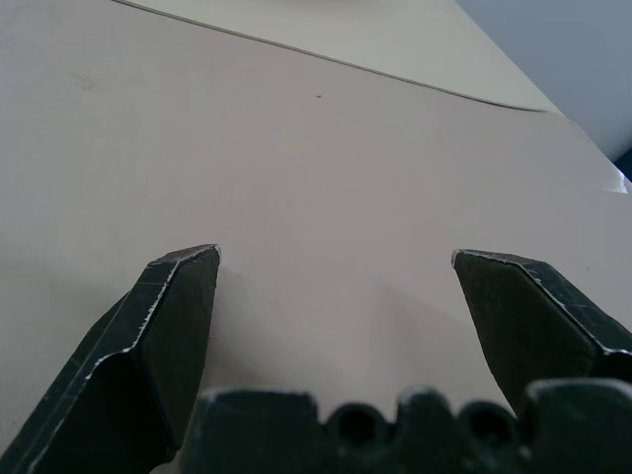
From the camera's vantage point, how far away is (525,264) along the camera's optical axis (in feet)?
0.241

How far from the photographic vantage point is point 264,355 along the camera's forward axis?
10.2cm

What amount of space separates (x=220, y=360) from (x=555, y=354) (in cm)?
7.3

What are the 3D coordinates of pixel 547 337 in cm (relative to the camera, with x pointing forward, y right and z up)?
(6.6, 4.1, -1.8)

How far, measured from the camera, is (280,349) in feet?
0.344

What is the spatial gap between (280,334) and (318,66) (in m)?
0.164

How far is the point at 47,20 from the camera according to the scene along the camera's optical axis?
0.526 feet

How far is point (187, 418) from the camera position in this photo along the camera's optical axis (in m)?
0.071

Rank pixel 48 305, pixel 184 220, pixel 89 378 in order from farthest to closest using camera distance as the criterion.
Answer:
pixel 184 220, pixel 48 305, pixel 89 378

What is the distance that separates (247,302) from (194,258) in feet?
0.104

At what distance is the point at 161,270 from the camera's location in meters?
0.072

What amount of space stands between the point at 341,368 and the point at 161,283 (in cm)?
6.0

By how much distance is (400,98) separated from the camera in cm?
23.3

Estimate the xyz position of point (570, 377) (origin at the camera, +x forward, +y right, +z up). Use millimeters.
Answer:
(62, 42, -23)

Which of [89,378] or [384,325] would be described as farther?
[384,325]

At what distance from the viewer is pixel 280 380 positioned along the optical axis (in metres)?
0.099

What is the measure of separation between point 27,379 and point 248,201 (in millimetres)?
79

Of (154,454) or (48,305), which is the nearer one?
(154,454)

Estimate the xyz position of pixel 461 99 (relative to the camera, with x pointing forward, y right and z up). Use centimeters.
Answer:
(26.3, 10.2, 9.2)

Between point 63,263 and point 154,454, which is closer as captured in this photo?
point 154,454

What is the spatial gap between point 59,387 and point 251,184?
0.323 feet

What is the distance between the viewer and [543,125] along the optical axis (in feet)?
0.950

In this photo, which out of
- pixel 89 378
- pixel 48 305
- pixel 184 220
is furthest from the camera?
pixel 184 220
